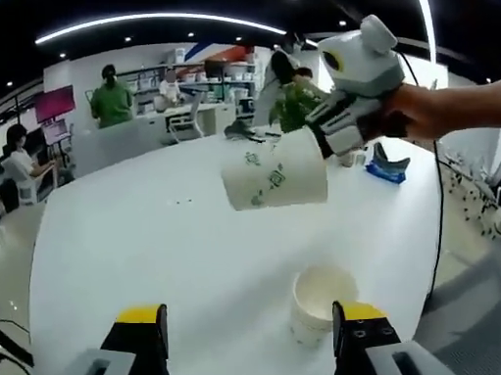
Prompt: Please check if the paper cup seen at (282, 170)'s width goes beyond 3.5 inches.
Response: no

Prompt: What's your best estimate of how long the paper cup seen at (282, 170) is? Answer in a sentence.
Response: I'd put the paper cup seen at (282, 170) at 3.5 inches.

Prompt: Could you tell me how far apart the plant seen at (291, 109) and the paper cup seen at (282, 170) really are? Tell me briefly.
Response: Roughly 26.3 inches.

